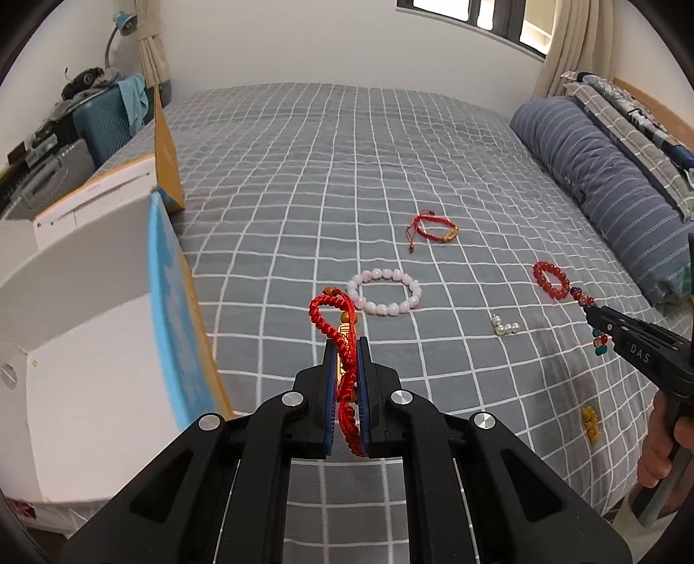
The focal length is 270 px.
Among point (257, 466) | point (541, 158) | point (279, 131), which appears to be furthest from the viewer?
point (541, 158)

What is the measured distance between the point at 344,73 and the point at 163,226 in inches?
40.20

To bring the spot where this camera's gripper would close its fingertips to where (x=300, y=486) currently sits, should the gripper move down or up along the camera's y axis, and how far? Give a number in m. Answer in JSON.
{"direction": "down", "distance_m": 0.120}

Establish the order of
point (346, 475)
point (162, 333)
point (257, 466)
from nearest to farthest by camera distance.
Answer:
point (257, 466), point (162, 333), point (346, 475)

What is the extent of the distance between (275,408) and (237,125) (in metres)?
0.836

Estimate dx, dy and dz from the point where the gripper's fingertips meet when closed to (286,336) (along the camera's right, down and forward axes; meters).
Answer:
(-0.053, 0.013, 0.109)

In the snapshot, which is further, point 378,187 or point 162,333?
point 378,187

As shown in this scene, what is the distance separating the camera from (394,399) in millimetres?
73

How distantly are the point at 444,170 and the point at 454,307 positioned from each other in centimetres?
39.2

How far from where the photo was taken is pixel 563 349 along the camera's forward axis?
0.245m

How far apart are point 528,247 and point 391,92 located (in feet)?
2.672

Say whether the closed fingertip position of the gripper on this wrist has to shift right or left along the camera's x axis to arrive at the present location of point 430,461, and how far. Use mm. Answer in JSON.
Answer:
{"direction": "right", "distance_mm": 20}

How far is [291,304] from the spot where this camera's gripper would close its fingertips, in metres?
0.145

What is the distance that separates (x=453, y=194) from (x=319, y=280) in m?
0.333

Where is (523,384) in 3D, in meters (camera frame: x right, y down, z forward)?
(0.187, 0.104, 0.219)

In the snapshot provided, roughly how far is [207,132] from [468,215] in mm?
731

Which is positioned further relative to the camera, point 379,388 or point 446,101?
point 446,101

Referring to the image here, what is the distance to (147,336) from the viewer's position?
0.221 m

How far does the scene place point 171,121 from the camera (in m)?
0.681

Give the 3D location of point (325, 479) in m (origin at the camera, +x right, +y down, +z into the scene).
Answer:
(-0.015, 0.150, 0.166)

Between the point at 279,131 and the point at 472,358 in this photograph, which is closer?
the point at 472,358

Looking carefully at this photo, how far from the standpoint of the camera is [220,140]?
58.0 centimetres

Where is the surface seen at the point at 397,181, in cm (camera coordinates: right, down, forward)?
(9.8, -19.0, 46.2)

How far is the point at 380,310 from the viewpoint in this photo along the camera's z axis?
0.864 ft

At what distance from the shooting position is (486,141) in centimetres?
71.3

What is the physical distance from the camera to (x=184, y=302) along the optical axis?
7.40 inches

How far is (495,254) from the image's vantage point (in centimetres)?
34.6
